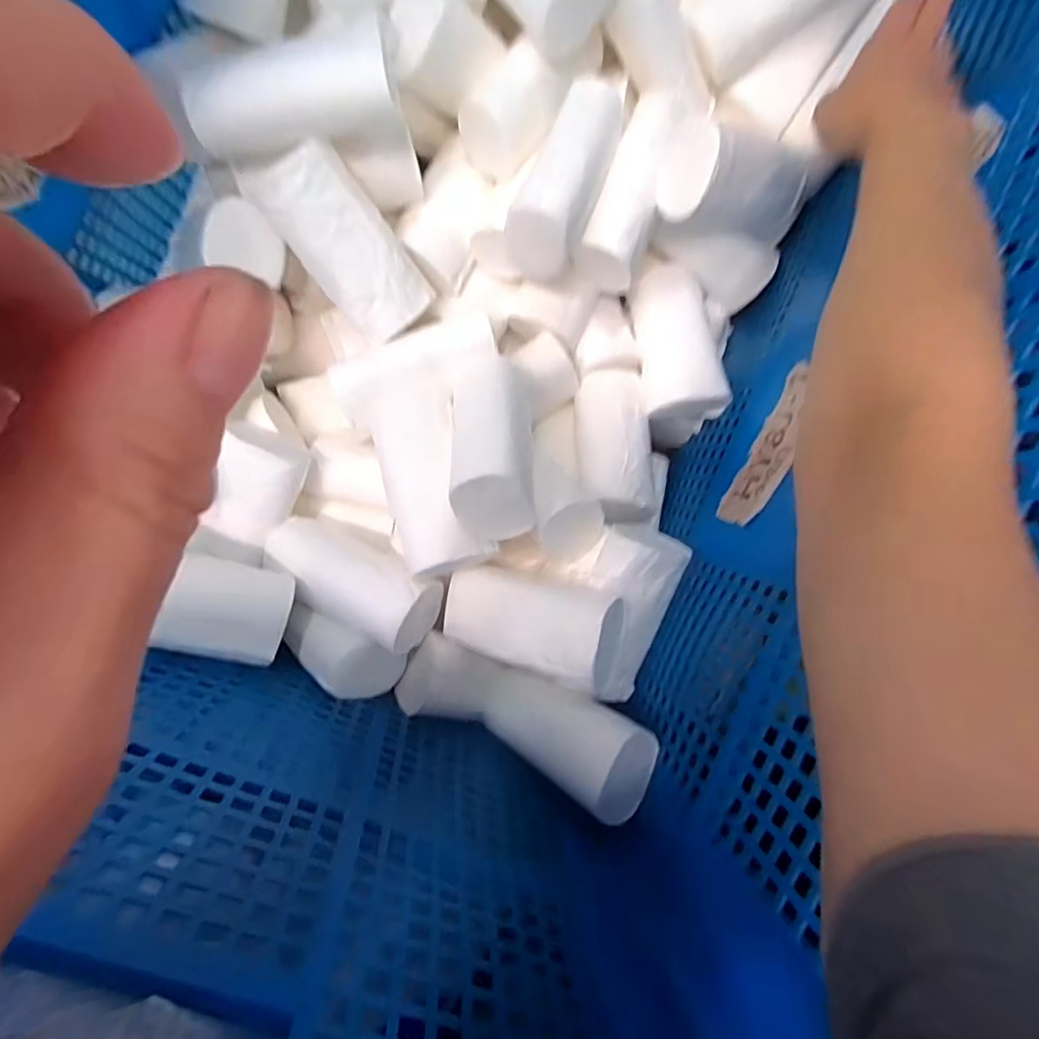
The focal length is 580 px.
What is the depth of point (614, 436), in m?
0.48
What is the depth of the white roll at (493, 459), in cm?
41.5
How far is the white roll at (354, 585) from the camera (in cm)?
44.3
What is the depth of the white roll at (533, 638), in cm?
42.8
